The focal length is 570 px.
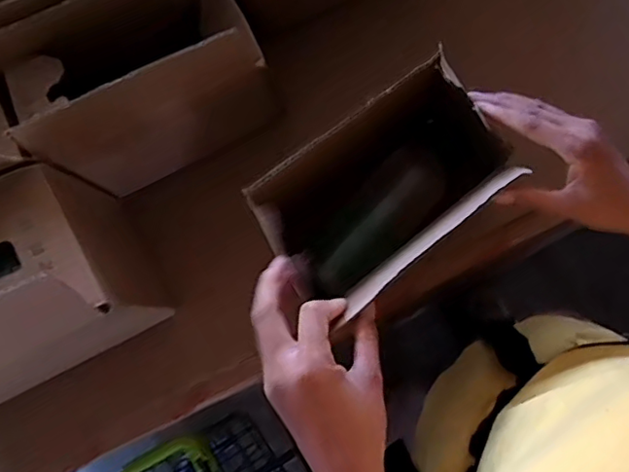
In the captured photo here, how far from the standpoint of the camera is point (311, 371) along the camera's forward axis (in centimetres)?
35.9

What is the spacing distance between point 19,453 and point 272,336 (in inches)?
13.96

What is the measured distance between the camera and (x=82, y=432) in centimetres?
62.1

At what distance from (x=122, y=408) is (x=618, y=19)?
96.0 centimetres

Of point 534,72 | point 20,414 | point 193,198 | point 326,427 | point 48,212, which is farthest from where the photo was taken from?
point 534,72

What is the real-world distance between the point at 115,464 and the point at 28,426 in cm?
66.3

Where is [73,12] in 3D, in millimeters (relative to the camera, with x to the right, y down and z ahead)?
(-191, -182, 477)

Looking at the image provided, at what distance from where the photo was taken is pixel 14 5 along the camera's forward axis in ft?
1.521

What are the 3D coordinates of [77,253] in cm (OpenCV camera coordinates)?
(-17.3, 1.0, 45.7)

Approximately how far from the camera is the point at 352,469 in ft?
1.204

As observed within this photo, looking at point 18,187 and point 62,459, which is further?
point 62,459

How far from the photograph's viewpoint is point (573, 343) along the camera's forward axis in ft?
1.627

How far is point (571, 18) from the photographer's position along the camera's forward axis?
102.9cm

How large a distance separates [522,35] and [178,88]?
0.918 metres

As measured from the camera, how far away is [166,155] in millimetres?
558

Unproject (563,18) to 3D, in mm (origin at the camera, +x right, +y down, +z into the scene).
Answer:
(488, -425, 1038)

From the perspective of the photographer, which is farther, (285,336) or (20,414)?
(20,414)

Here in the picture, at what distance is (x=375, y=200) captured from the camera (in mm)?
565

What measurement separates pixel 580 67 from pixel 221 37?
88.9 centimetres

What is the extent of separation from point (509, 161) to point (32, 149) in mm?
381

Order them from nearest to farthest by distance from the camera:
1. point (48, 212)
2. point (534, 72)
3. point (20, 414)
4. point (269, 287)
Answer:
point (269, 287) → point (48, 212) → point (20, 414) → point (534, 72)

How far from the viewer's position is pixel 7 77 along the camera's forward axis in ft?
1.699

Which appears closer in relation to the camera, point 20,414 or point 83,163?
point 83,163
